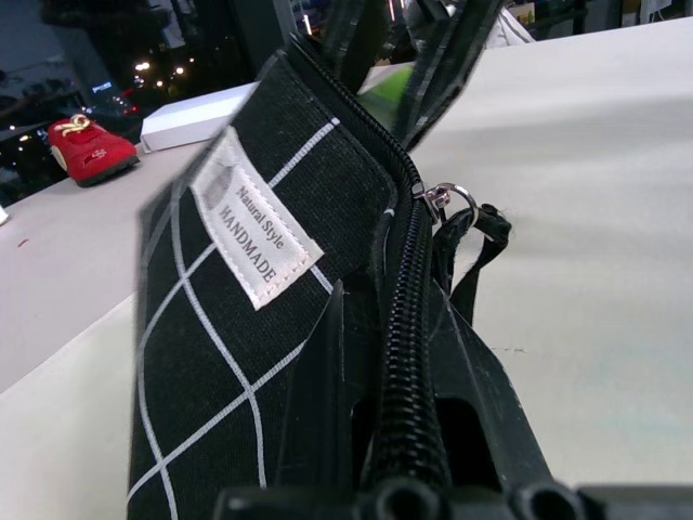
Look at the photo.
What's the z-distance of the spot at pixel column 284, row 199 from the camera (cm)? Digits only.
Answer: 12.9
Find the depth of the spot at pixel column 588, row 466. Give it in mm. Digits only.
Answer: 111
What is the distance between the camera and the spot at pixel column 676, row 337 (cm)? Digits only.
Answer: 14.0
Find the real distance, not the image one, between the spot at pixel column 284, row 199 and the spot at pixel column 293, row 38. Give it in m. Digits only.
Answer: 0.051
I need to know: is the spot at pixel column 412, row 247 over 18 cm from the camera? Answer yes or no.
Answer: no
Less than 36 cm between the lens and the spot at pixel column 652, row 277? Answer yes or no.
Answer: yes
